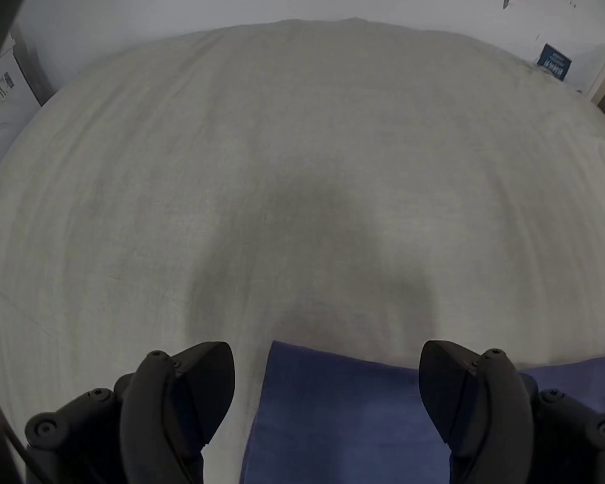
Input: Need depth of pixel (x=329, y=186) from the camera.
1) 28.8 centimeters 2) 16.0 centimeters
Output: 2
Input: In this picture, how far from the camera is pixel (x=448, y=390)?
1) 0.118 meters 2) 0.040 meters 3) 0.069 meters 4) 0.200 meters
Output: 3
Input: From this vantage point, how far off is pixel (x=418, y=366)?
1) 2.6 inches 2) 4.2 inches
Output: 2
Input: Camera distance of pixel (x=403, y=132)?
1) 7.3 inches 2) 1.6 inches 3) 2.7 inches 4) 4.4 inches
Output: 1
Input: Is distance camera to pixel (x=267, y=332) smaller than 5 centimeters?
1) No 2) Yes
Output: 1
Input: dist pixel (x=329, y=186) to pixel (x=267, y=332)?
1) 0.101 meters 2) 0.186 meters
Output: 1
